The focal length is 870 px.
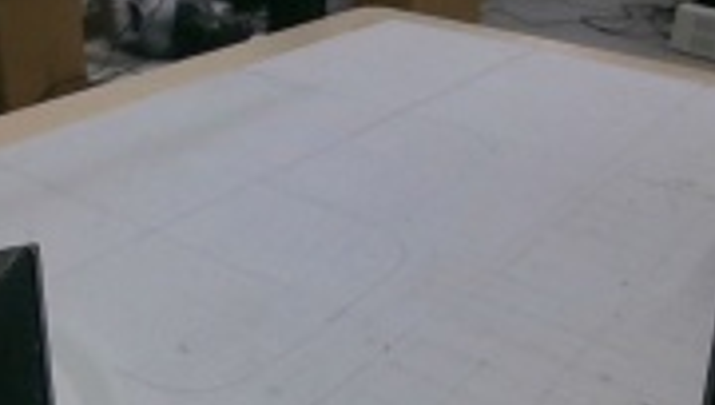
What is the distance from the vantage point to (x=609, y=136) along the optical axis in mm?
512

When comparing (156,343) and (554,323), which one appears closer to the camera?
(156,343)

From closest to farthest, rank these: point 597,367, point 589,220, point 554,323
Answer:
point 597,367 → point 554,323 → point 589,220

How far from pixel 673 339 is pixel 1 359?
0.280 metres

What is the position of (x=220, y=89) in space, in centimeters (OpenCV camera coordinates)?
(-8.8, -7.1, 54.8)

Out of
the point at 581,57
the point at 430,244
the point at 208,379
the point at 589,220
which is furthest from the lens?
the point at 581,57

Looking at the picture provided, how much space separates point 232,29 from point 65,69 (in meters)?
0.492

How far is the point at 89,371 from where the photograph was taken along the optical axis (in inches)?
10.36

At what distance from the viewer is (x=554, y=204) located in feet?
1.381

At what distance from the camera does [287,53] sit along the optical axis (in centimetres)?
63.1

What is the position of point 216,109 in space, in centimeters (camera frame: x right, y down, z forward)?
(-8.5, -5.5, 51.7)

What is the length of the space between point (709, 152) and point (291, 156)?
0.232m

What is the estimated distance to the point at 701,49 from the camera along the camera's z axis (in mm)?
3185

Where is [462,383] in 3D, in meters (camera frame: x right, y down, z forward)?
(0.035, 0.060, 0.288)

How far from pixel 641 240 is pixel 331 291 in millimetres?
148

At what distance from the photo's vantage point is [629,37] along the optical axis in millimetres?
3423

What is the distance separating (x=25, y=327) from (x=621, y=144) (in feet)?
1.471

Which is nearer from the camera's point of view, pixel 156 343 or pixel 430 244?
pixel 156 343

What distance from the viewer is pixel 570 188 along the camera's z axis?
1.438ft

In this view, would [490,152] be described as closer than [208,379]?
No

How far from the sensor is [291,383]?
0.281 meters

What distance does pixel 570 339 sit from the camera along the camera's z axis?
31.5cm

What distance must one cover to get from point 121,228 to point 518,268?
0.170m
